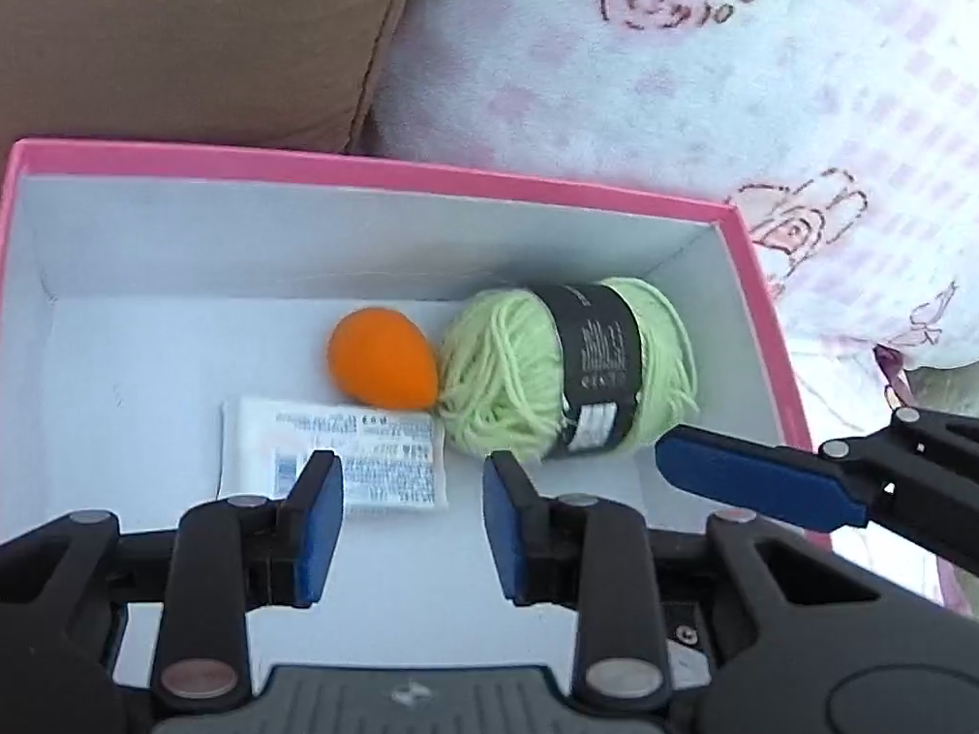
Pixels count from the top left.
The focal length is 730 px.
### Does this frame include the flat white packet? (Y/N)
Y.

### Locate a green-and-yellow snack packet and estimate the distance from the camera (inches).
Not visible.

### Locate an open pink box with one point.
[362, 164]

